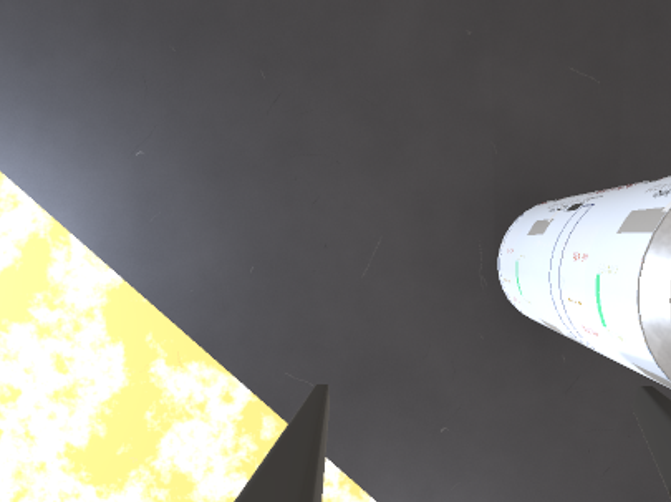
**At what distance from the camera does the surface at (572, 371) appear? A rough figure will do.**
9 in.

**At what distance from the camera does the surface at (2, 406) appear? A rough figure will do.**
10 in.

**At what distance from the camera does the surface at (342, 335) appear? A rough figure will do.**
10 in.

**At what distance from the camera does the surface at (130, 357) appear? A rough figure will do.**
10 in.

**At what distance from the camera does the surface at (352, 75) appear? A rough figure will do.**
9 in.

